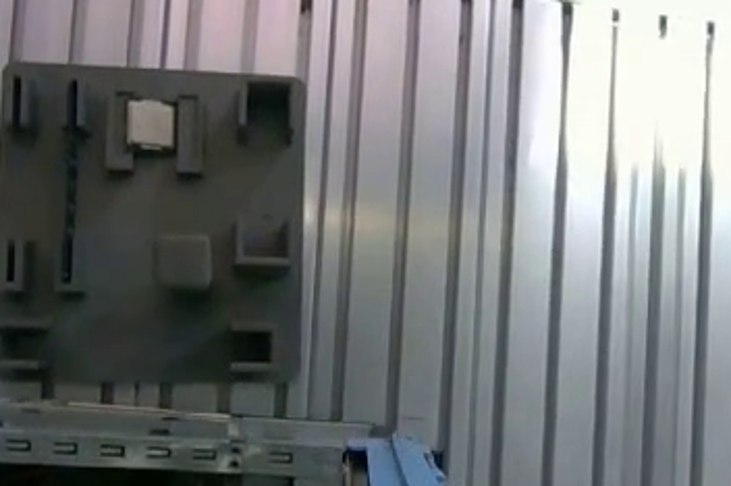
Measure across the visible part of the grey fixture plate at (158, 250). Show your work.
Real span ≈ 21.3 cm
Edges: (142, 378), (156, 71)
Apparent span = √((156 − 142)² + (378 − 71)²) = 307 px
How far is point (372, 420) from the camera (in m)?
0.593
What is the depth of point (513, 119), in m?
0.622
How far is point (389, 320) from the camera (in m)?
0.599
